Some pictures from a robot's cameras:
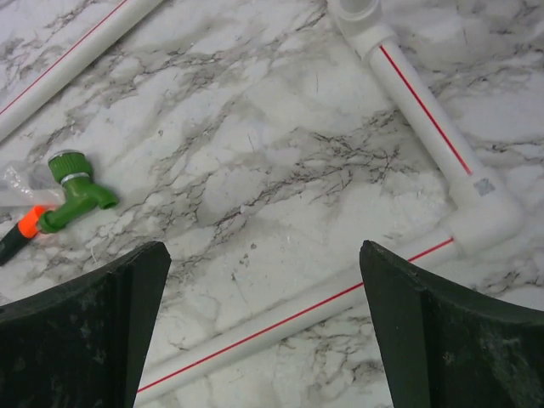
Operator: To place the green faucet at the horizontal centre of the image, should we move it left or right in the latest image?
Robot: right
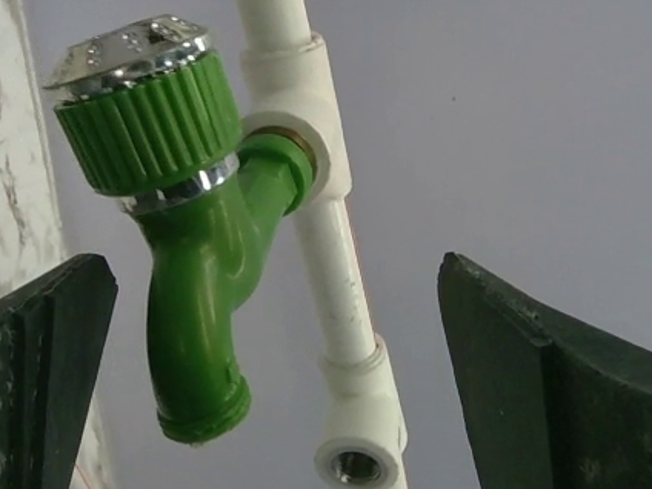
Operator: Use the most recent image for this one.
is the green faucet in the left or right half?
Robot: left
